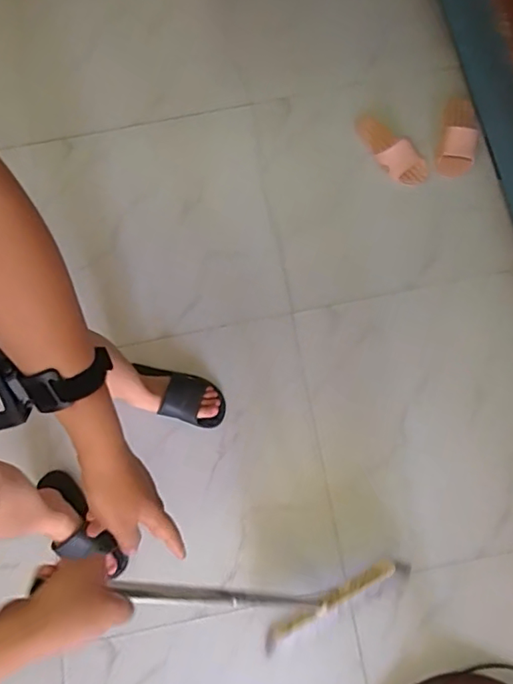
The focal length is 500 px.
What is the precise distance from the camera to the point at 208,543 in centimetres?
113.0

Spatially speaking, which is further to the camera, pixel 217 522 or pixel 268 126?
pixel 268 126

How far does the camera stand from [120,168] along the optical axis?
1341 mm

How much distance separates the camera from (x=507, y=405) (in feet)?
3.666

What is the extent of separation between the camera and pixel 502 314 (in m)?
1.137

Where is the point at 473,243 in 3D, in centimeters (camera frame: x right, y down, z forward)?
(54.3, -25.1, 119.0)

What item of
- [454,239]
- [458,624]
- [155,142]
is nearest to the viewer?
[458,624]

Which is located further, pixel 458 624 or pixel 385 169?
pixel 385 169

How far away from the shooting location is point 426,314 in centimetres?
116.1

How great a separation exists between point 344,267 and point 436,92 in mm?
558

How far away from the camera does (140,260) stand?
1.281 m

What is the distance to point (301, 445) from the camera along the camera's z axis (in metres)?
1.171

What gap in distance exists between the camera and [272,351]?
3.967ft

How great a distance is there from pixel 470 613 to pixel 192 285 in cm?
93.7

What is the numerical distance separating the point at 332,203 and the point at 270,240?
0.198 metres

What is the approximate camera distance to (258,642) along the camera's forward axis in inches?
43.36

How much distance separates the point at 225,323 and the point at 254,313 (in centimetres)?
7.3

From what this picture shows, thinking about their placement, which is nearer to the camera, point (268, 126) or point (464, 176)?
point (464, 176)

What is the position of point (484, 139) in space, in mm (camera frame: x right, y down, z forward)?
(610, -544, 1241)

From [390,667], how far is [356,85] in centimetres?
142.5

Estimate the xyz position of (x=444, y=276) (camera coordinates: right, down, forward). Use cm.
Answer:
(45.8, -16.4, 117.0)

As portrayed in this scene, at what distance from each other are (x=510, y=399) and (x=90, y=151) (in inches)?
48.14

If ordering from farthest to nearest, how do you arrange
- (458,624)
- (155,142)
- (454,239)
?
(155,142) → (454,239) → (458,624)
